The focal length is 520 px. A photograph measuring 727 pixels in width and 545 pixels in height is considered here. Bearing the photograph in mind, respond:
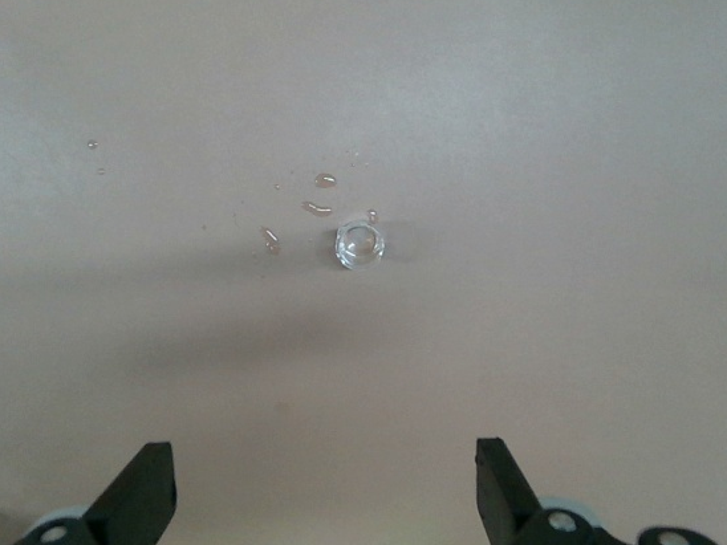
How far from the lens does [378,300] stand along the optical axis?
24.14 inches

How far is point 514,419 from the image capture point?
2.125ft

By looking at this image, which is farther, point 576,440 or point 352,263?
point 576,440

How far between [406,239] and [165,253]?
28.3 centimetres

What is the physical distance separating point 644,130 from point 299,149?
39.1cm

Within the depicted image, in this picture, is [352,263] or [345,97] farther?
[352,263]

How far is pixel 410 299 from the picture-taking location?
613 mm

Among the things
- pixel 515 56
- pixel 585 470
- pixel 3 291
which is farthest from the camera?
pixel 585 470

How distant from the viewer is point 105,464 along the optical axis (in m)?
0.65

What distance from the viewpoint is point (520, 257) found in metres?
0.60

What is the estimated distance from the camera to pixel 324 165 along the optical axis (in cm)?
58.0

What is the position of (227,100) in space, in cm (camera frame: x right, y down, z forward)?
(-15.1, -19.2, 56.5)

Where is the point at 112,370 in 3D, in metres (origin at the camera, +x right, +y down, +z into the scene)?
(-0.308, 0.120, 0.628)

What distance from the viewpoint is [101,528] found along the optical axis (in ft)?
0.38

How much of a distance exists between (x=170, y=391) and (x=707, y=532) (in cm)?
72.5

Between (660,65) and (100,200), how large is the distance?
650 millimetres

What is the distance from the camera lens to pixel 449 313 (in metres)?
0.62

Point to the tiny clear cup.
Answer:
(361, 244)
